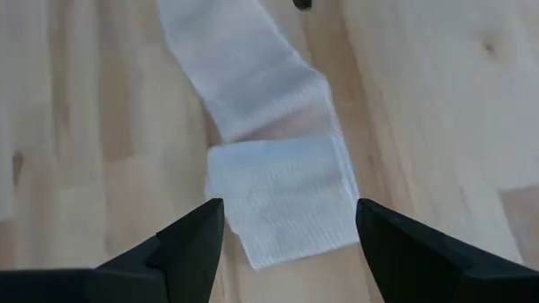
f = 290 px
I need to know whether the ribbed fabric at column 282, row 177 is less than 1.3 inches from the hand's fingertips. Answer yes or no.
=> no
